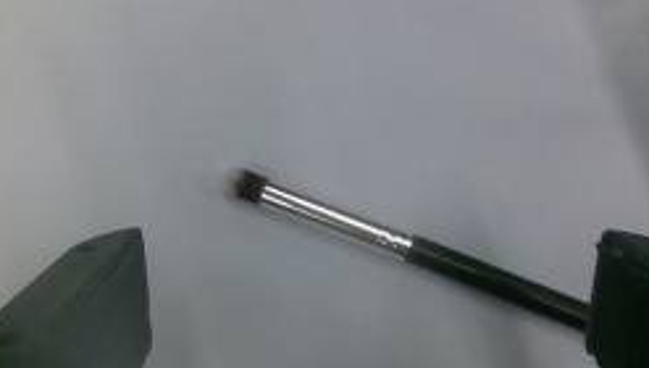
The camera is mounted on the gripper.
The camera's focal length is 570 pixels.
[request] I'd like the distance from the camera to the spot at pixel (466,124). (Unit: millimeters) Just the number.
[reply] 153
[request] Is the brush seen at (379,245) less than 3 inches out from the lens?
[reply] no
